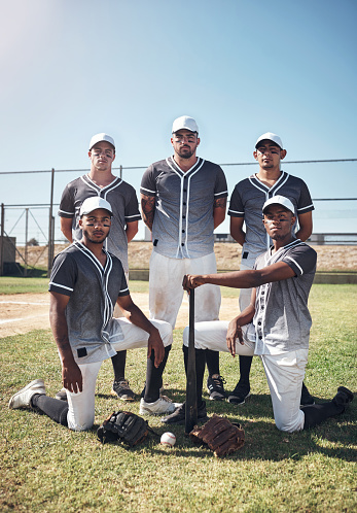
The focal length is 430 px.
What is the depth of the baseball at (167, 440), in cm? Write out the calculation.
Opposite edges: (160, 439), (176, 439)
Physical span ≈ 10.6 cm
Span in the image = 176 - 160 = 16 px
Depth = focal length * physical span / span in the image = 430 * 10.6 / 16 = 284.9 cm
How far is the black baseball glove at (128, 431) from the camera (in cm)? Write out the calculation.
Opposite edges: (101, 425), (153, 432)
Physical span ≈ 34.6 cm
Span in the image = sqrt((153 - 101)^2 + (432 - 425)^2) = 52 px
Depth = focal length * physical span / span in the image = 430 * 34.6 / 52 = 286.1 cm
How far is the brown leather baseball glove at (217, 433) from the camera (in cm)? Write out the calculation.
Opposite edges: (196, 426), (234, 451)
Physical span ≈ 29.7 cm
Span in the image = sqrt((234 - 196)^2 + (451 - 426)^2) = 45 px
Depth = focal length * physical span / span in the image = 430 * 29.7 / 45 = 283.8 cm
